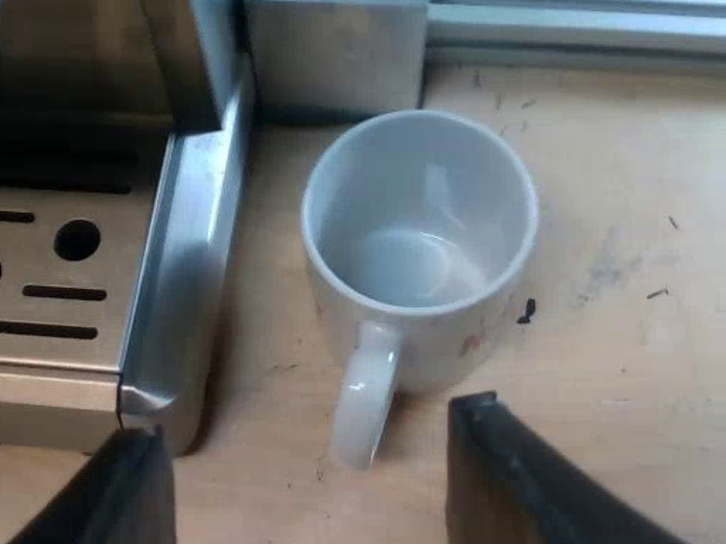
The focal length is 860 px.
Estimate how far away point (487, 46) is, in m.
0.418
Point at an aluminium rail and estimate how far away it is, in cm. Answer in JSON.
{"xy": [578, 16], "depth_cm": 39.9}
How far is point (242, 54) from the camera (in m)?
0.382
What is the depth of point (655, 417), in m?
0.355
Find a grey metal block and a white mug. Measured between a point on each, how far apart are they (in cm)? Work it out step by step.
Grey metal block: pixel (337, 31), depth: about 36.7 cm
White mug: pixel (421, 244), depth: about 38.1 cm
Difference in the image plane: about 9.7 cm
Depth difference = 38.1 - 36.7 = 1.4 cm
Distance = sqrt(difference in the image plane^2 + depth difference^2) = sqrt(9.7^2 + 1.4^2) = 9.8 cm
